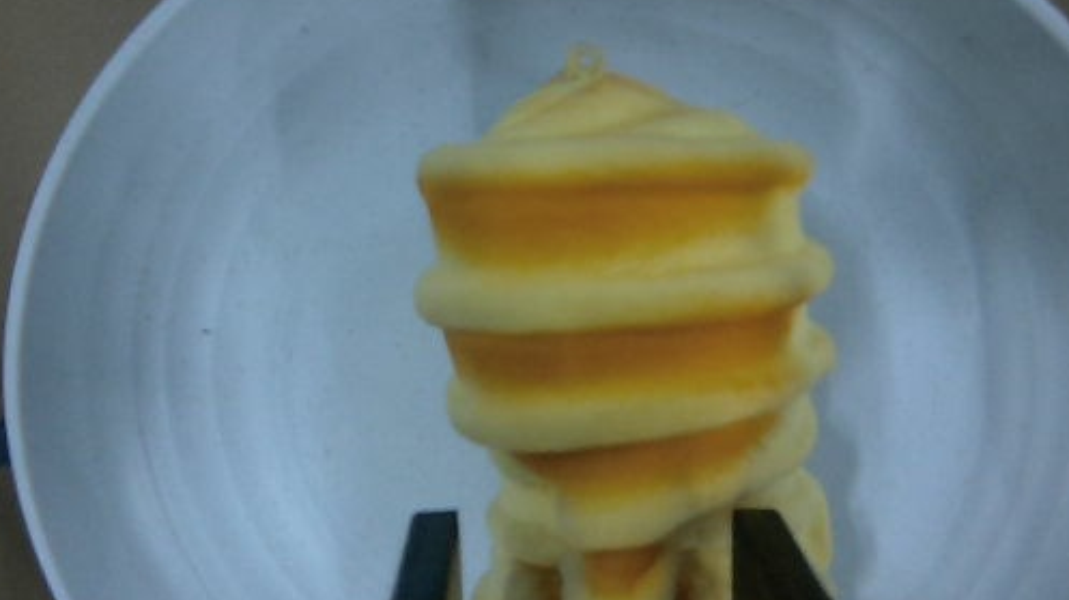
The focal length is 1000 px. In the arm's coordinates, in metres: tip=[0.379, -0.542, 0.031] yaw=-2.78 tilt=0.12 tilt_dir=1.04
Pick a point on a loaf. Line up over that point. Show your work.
Loaf: at (614, 319)
Spot straight below the gripper: (594, 568)
Gap right in the image: about 0.003 m
Gap up in the image: about 0.047 m
Image right, in the arm's axes = (cos(yaw), sin(yaw)) = (cos(-2.78), sin(-2.78)) = (-0.935, -0.354)
Image up, in the arm's axes = (-sin(yaw), cos(yaw)) = (0.354, -0.935)
Move = gap right * image right + gap up * image up = 0.003 * (-0.935, -0.354) + 0.047 * (0.354, -0.935) = (0.014, -0.045) m
Goal = tip + move = (0.379, -0.542) + (0.014, -0.045) = (0.393, -0.587) m
Distance to move = sqrt(0.014^2 + (-0.045)^2) = 0.047 m
Already lined up (within 0.02 m)? 0.047 >= 0.02, so no
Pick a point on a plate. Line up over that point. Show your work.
Plate: at (259, 297)
Spot straight below the gripper: (594, 568)
Gap right in the image: about -0.064 m
Gap up in the image: about 0.036 m
Image right, in the arm's axes = (cos(yaw), sin(yaw)) = (cos(-2.78), sin(-2.78)) = (-0.935, -0.354)
Image up, in the arm's axes = (-sin(yaw), cos(yaw)) = (0.354, -0.935)
Move = gap right * image right + gap up * image up = -0.064 * (-0.935, -0.354) + 0.036 * (0.354, -0.935) = (0.073, -0.011) m
Goal = tip + move = (0.379, -0.542) + (0.073, -0.011) = (0.452, -0.553) m
Distance to move = sqrt(0.073^2 + (-0.011)^2) = 0.074 m
Already lined up (within 0.02 m)? 0.074 >= 0.02, so no
